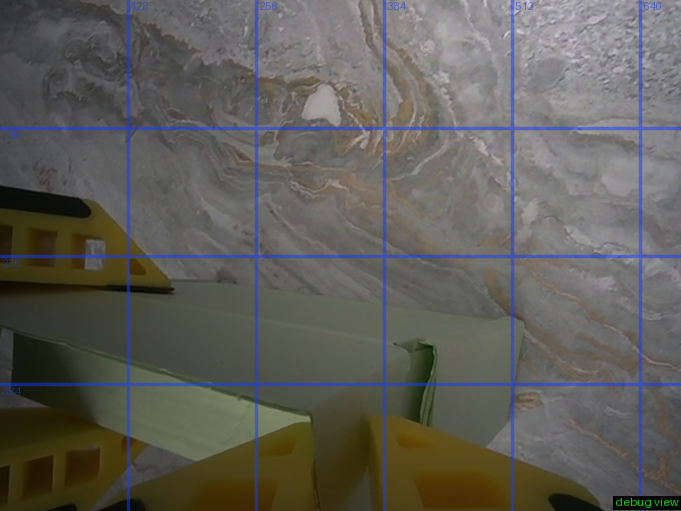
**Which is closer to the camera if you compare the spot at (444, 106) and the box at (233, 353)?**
The box at (233, 353)

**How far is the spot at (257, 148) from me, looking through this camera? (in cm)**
Roughly 25.5cm

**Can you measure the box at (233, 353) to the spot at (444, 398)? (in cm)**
Roughly 5.4cm

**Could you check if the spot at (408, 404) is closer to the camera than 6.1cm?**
No

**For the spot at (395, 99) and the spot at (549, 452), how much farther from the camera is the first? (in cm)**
Roughly 3.1cm

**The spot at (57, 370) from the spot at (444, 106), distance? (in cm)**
Roughly 16.7cm

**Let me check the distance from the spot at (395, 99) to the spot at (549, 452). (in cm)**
Roughly 15.2cm

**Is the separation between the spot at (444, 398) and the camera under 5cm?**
No

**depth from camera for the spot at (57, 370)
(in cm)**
Roughly 14.4cm

